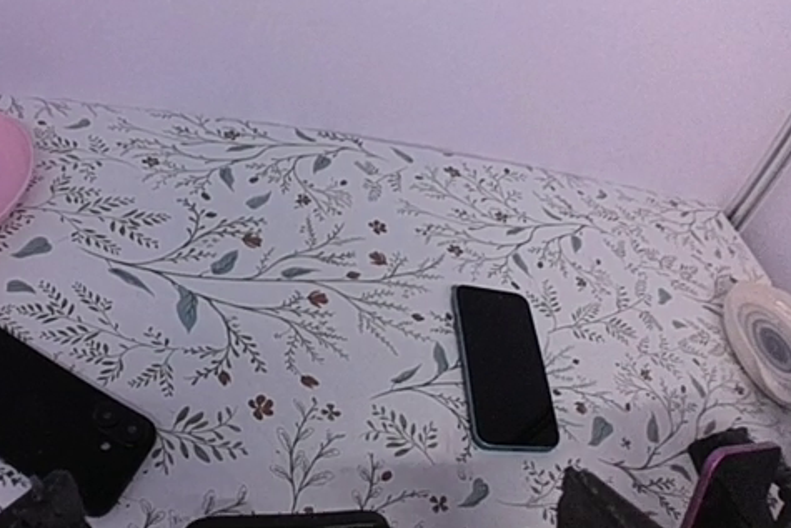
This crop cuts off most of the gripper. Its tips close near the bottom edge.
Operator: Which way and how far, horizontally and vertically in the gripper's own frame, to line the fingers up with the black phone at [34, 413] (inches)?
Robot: 6.7 inches left / 5.6 inches down
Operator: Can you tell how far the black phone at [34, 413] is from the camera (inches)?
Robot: 11.6 inches
